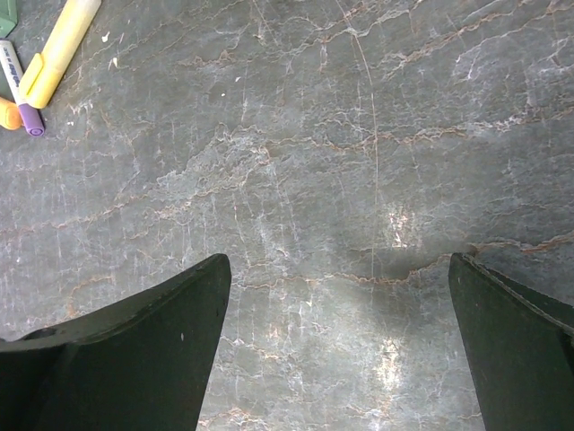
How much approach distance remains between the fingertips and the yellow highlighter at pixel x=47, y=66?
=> roughly 208 millimeters
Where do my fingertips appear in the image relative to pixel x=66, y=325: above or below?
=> above
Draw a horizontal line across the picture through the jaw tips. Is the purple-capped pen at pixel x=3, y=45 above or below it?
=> above
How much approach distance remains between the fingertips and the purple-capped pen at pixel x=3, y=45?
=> roughly 273 millimeters
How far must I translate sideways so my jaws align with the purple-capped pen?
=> left 320 millimeters
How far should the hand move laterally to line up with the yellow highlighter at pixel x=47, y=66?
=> left 237 millimeters
